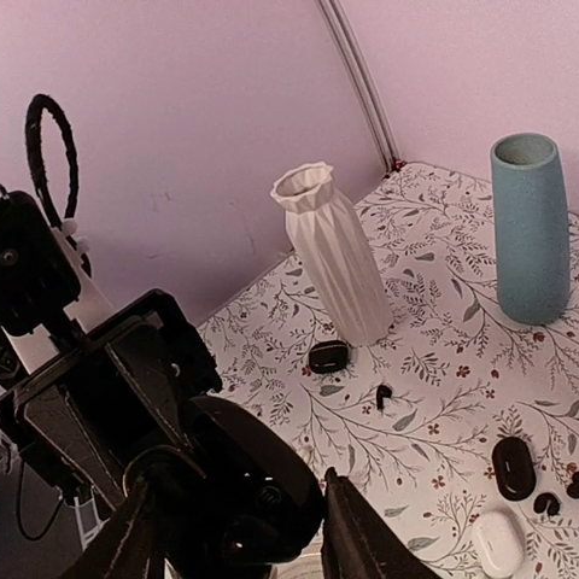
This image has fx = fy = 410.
Q: From the camera's view, which of left or right makes the statement 'the white vase lies to the ___ of the tiny black earbud at pixel (545,503)' untrue?
A: right
Q: With y growing downward, would a filter keeping objects whose y is greater than the y of the white vase keep the tiny black earbud at pixel (545,503)?
A: yes
Q: Which side of the photo, bottom or top, should a crop start from so that the white vase disappears before the tiny black earbud at pixel (545,503)?
A: top
Q: To move the tiny black earbud at pixel (545,503) toward the middle of the image, do I slide it left or right?
A: left
